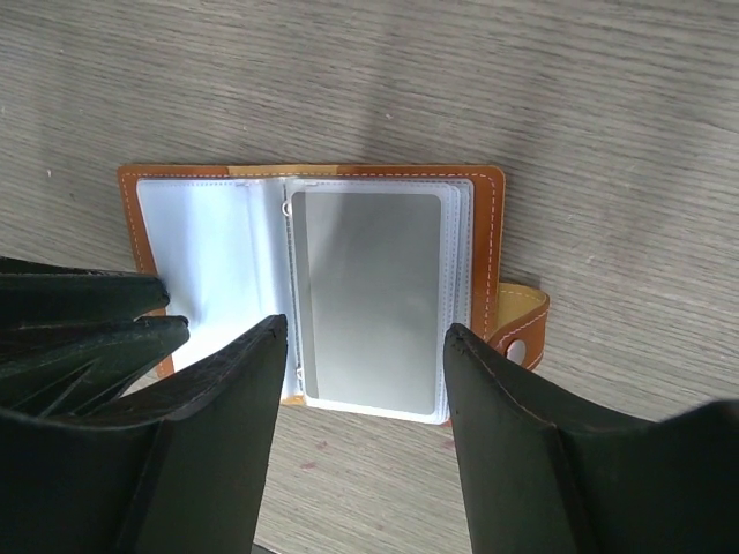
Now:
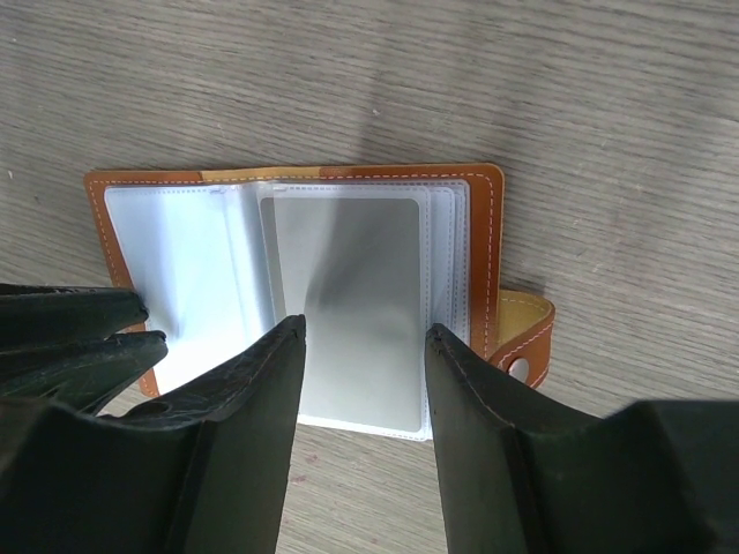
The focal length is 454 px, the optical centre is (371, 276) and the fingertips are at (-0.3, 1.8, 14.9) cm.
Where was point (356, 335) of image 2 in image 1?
[367, 322]
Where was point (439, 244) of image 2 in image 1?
[445, 238]
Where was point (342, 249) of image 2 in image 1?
[357, 242]
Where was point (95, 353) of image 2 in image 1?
[126, 332]
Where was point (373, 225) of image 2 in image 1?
[386, 219]
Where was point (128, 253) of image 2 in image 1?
[155, 241]
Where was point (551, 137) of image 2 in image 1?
[547, 139]
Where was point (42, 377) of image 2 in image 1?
[79, 350]
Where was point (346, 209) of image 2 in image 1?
[362, 203]
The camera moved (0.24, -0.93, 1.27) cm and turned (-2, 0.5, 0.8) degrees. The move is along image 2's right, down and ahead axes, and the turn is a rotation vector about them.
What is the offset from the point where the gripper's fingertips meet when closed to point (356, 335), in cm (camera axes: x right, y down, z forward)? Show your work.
Same point in image 1: (367, 322)
Lens distortion: small
Corrected for the turn = (367, 322) rotated by (2, -0.5, -0.8) degrees = (364, 306)
Parallax in y = 306 - 335 = -29 px
Pixels from centre = 306 - 276 = 30 px
Depth = (focal length · move down - pixels from centre · move ahead) / parallax = (454 · (-0.93) - 30 · 1.27) / (-29) = (-422.22 - 38.1) / (-29) = -460.32 / (-29) = 15.9 cm
Right of the camera = (x - centre x) · depth / focal length = (356 - 371) · 15.9 / 454 = -0.5 cm
Down from the camera = (y - centre y) · depth / focal length = (335 - 276) · 15.9 / 454 = 2.1 cm
Offset = (right, down, depth) - fingertips = (-0.5, 2.1, 15.9) - (-0.3, 1.8, 14.9) = (-0.2, 0.3, 1.0) cm
If I closed now, would that point be between the fingertips? yes
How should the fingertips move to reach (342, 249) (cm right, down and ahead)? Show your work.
Same point in image 1: (357, 242)
Lens distortion: small
Corrected for the turn = (357, 242) rotated by (2, -0.5, -0.8) degrees = (352, 226)
Parallax in y = 226 - 249 = -23 px
Pixels from centre = 226 - 276 = -50 px
Depth = (focal length · move down - pixels from centre · move ahead) / parallax = (454 · (-0.93) - (-50) · 1.27) / (-23) = (-422.22 - (-63.5)) / (-23) = -358.72 / (-23) = 15.6 cm
Right of the camera = (x - centre x) · depth / focal length = (342 - 371) · 15.6 / 454 = -1.0 cm
Down from the camera = (y - centre y) · depth / focal length = (249 - 276) · 15.6 / 454 = -0.9 cm
Offset = (right, down, depth) - fingertips = (-1.0, -0.9, 15.6) - (-0.3, 1.8, 14.9) = (-0.7, -2.7, 0.7) cm
If I closed now, would that point be between the fingertips? no
